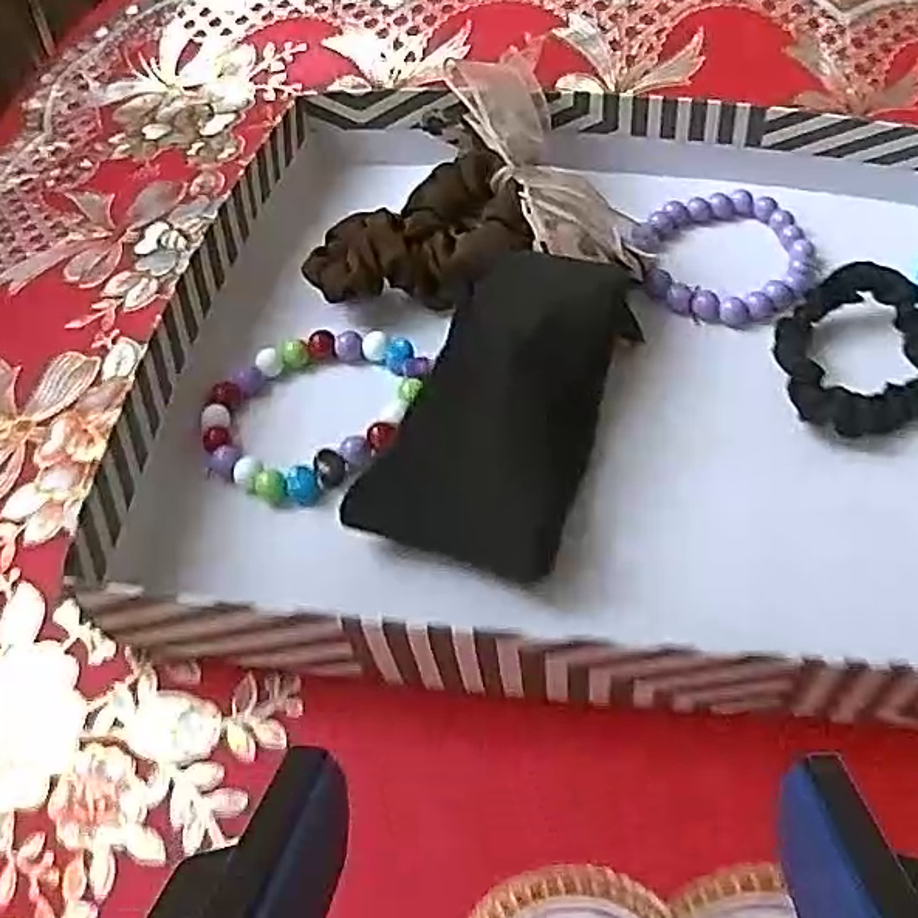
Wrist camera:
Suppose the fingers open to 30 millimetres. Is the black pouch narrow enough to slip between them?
nope
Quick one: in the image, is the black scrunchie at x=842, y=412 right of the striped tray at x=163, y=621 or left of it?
right
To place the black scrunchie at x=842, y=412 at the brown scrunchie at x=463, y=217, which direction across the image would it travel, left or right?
left
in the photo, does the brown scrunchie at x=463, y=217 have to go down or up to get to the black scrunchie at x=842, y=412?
down
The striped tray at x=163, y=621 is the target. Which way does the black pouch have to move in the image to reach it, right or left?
left
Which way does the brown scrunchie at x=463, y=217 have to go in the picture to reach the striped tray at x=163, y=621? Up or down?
down
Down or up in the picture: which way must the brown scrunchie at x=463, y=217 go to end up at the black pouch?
down
